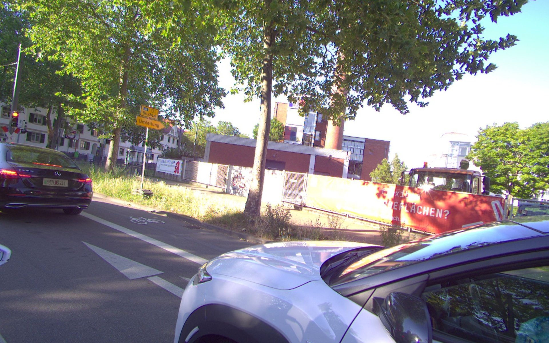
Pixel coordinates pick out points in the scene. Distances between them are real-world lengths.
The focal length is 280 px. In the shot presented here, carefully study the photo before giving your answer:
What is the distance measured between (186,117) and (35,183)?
14307 mm

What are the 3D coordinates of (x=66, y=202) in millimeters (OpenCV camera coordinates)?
(-4286, 463, 5788)

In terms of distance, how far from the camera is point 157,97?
61.8 feet

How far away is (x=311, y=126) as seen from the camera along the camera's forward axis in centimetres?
6294

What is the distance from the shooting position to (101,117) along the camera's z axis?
48.0ft

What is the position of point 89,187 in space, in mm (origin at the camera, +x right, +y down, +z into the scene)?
(-4040, 177, 6102)

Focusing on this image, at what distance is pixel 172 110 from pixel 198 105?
1.83 m

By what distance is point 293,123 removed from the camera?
5437cm

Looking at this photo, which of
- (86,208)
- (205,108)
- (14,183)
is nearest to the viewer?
(14,183)

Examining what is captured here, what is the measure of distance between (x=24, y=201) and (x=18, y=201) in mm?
86

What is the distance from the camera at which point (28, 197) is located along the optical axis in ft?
17.3

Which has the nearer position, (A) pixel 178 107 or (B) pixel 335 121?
(B) pixel 335 121

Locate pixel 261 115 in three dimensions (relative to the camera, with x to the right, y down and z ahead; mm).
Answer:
(-420, -1748, 8085)

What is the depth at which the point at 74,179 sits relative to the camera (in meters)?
5.87

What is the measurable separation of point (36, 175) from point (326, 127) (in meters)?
53.5

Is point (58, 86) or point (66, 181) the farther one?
point (58, 86)

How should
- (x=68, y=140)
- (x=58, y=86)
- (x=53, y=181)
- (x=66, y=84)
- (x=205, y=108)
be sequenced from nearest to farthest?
1. (x=53, y=181)
2. (x=205, y=108)
3. (x=58, y=86)
4. (x=66, y=84)
5. (x=68, y=140)

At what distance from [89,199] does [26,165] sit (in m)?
1.24

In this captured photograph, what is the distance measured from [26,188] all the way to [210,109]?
51.0 feet

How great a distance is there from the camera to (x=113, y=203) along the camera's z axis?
9702mm

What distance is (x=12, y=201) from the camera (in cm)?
506

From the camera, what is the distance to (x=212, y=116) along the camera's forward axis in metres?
18.6

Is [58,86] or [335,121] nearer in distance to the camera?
[335,121]
